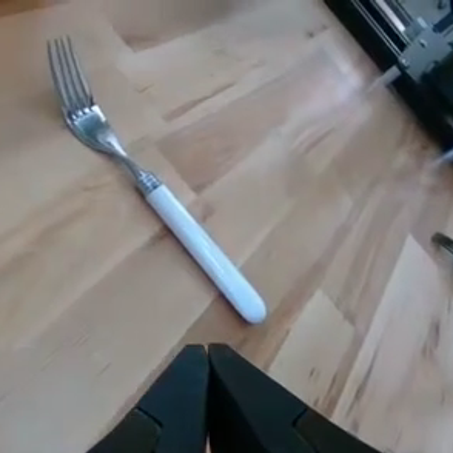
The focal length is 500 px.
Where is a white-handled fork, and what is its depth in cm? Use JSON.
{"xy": [162, 208], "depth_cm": 25.0}
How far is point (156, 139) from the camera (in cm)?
27.9
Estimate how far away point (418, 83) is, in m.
0.519
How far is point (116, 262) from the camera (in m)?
0.226
